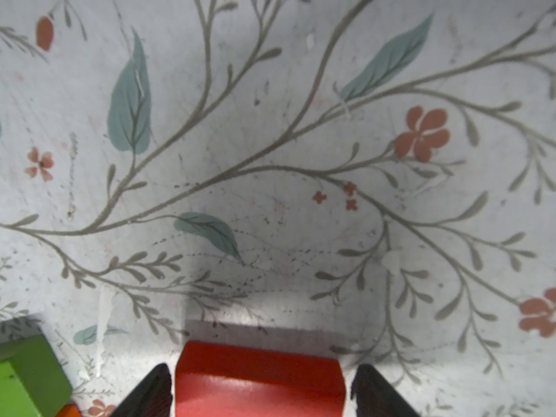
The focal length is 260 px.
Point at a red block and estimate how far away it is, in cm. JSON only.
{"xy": [248, 395], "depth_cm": 9.0}
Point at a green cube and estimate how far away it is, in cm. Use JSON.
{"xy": [9, 385], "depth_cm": 9.9}
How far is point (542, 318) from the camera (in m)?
0.092
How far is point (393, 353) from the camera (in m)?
0.100
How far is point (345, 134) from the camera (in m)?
0.081
